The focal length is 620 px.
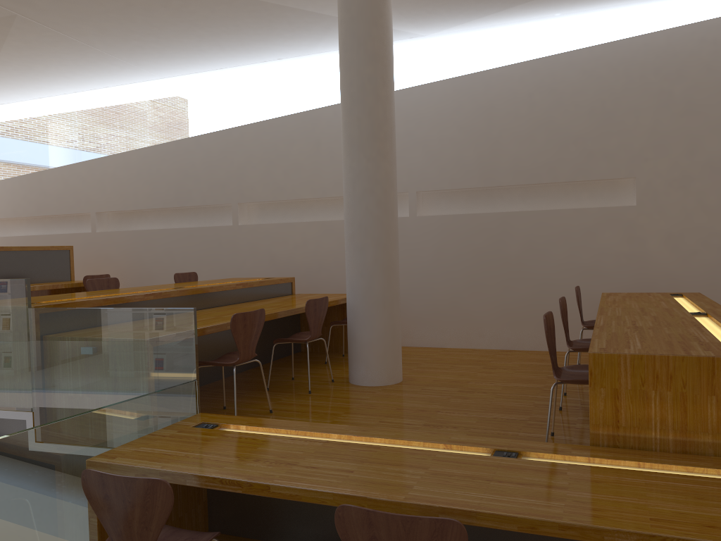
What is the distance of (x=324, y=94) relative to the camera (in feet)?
23.1

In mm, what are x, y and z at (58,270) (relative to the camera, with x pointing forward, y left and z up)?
(7196, 3485, 4)

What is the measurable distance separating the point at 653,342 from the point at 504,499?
45.0 inches

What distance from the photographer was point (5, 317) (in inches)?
142

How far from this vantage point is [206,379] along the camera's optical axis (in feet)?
16.5

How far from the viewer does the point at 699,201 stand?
5579 millimetres

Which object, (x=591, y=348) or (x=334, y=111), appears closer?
(x=591, y=348)

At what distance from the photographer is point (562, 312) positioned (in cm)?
411

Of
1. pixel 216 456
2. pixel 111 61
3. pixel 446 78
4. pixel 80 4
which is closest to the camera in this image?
pixel 216 456

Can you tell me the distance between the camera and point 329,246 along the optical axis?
274 inches

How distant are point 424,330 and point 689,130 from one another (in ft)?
10.2

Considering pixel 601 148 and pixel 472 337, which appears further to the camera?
pixel 472 337

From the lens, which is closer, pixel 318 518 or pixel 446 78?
pixel 318 518

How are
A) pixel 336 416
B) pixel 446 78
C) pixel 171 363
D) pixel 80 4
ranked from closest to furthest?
pixel 171 363, pixel 336 416, pixel 80 4, pixel 446 78

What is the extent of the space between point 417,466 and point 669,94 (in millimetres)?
4776

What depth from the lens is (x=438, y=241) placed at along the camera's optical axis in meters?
6.49

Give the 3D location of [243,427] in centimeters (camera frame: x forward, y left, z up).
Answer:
(297, 55, -74)

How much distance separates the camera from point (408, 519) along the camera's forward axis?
1705 millimetres

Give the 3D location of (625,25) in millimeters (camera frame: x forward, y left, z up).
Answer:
(5853, -2485, 2300)

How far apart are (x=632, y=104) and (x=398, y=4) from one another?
7.65 feet

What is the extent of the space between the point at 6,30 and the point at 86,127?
6.98ft

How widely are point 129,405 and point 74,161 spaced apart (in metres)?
6.64

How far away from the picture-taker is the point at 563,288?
6.04m
